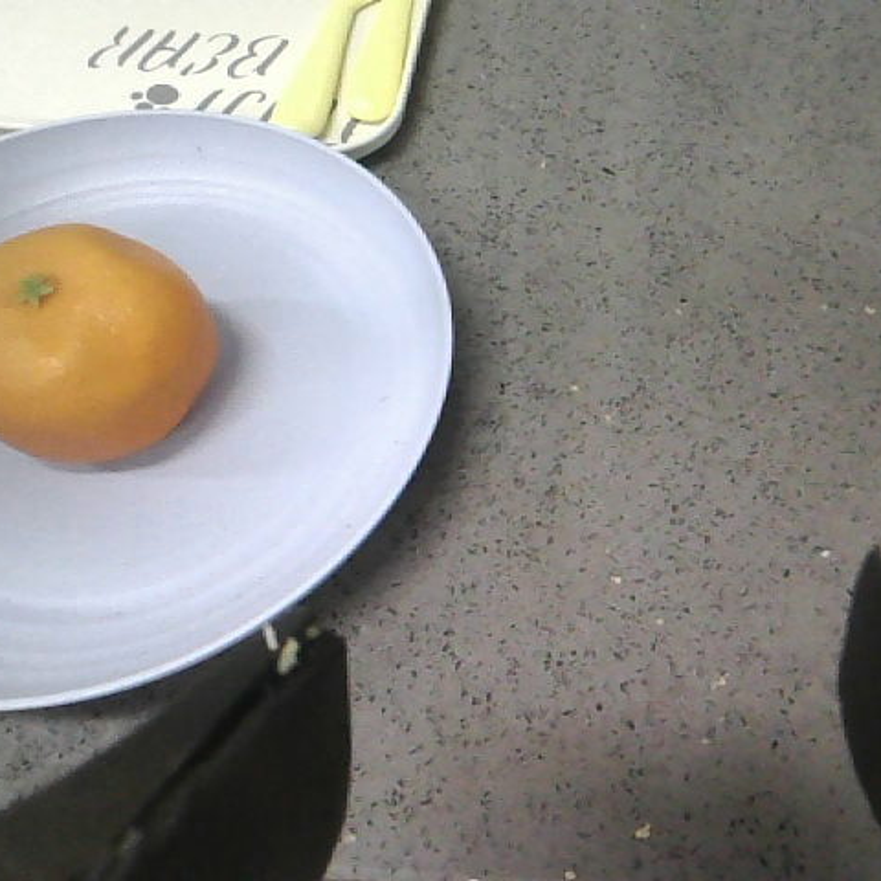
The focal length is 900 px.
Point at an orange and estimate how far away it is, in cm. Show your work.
Position in the image: (90, 344)
Opposite edges: (105, 228), (105, 461)
Span in the image = 461 - 228 = 233 px
Actual span ≈ 7.2 cm
Depth = focal length * actual span / span in the image = 900 * 7.2 / 233 = 27.8 cm
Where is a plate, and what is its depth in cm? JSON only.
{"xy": [340, 421], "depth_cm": 31.0}
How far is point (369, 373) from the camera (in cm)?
31.7
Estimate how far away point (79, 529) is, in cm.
29.0
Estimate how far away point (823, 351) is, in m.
0.336
